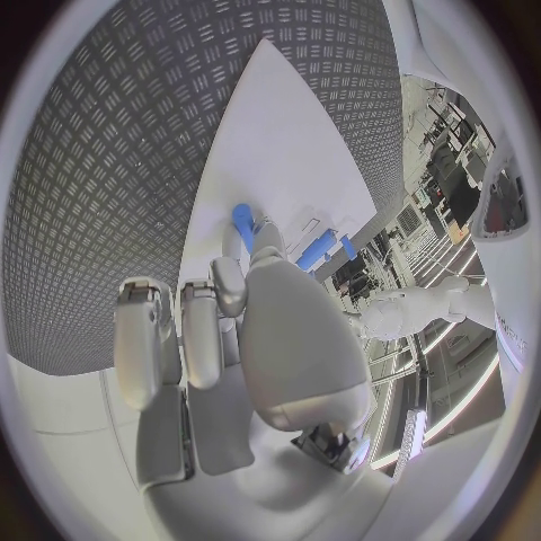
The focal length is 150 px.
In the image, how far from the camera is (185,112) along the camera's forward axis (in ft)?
0.171

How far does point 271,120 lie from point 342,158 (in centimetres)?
8.6

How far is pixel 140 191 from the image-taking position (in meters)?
0.067

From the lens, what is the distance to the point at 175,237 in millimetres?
108

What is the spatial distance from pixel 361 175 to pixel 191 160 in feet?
0.621

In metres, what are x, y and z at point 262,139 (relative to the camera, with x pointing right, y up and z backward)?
(-0.002, 0.064, -0.079)

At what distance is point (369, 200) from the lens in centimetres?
22.8

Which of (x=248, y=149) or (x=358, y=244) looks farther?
(x=358, y=244)

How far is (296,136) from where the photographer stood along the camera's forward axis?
87mm

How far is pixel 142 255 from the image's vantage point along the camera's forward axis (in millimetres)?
101

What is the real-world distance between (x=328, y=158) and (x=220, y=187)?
9.5cm

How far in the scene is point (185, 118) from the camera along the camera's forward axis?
0.179 feet

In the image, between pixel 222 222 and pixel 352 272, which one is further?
pixel 352 272

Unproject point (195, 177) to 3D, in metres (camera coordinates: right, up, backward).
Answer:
(-0.043, 0.046, -0.082)

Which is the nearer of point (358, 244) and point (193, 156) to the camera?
point (193, 156)

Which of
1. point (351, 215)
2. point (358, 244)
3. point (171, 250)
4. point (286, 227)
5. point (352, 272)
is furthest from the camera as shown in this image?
point (352, 272)

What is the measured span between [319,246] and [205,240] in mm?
141

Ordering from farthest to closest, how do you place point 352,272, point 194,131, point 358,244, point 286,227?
point 352,272 → point 358,244 → point 286,227 → point 194,131

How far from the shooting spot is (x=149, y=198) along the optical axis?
74 mm

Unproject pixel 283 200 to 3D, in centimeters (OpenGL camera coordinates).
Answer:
(1.6, 5.0, -13.1)

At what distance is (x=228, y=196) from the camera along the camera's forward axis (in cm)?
10.1

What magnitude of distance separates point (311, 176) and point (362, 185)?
111 millimetres

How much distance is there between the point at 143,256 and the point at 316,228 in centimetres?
18.3
